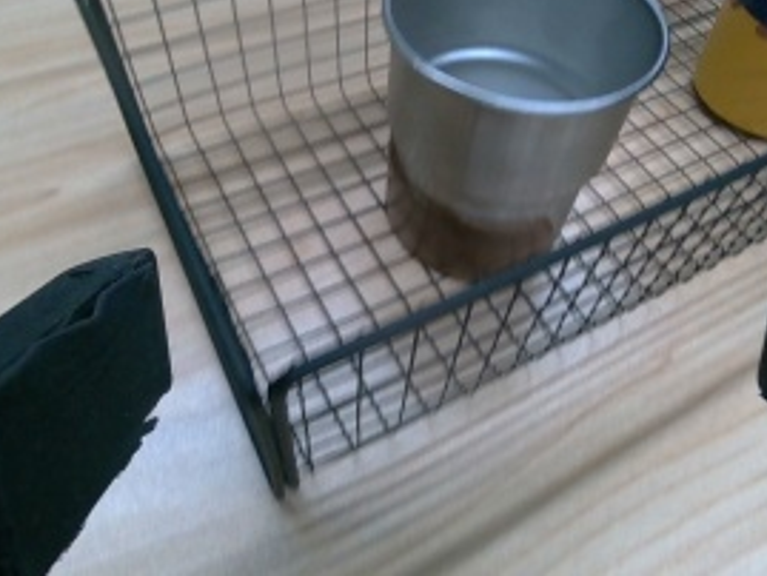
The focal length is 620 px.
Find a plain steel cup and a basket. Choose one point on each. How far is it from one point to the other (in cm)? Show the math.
Plain steel cup: at (526, 27), depth ≈ 21.3 cm
Basket: at (243, 124), depth ≈ 25.1 cm
Gap in the image plane ≈ 11.0 cm
Depth gap = 25.1 - 21.3 = 3.8 cm
Distance = √(gap in the image plane² + depth gap²) = √(11.0² + 3.8²) = 11.6 cm
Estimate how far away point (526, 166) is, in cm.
16.3
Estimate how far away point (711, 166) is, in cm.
25.7
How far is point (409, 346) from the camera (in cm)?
20.1
